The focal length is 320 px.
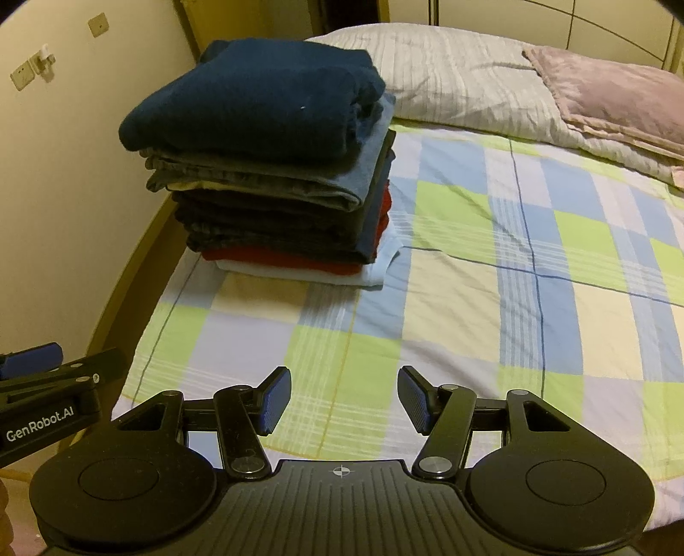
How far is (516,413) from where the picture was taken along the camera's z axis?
0.075 meters

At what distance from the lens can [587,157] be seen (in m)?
0.601

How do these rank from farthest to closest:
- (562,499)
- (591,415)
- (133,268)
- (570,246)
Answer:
1. (133,268)
2. (570,246)
3. (591,415)
4. (562,499)

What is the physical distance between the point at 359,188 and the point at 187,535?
0.313 meters

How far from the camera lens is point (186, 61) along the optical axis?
113.7 centimetres

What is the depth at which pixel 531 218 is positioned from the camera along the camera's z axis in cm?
52.5

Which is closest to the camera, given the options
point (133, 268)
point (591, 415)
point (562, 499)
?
point (562, 499)

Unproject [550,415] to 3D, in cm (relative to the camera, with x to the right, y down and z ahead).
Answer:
(5.7, 3.3, 7.2)

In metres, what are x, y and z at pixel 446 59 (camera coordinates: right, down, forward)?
(0.282, -0.660, 0.674)

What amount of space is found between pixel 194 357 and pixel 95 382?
330mm

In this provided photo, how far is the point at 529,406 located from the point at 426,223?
0.486m

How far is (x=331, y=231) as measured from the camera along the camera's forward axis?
14.64 inches

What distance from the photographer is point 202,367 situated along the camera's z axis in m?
0.420

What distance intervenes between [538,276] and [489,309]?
12.2 cm

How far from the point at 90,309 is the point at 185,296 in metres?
0.953

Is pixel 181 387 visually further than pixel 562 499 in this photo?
Yes

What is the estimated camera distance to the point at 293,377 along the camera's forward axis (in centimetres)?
40.9

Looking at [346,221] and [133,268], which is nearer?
[346,221]

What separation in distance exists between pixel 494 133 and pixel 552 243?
0.335 meters

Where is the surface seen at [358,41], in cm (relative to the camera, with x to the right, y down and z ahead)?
(4.0, -73.4, 70.4)

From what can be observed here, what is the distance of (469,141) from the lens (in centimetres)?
63.7

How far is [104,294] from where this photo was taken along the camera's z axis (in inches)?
42.70
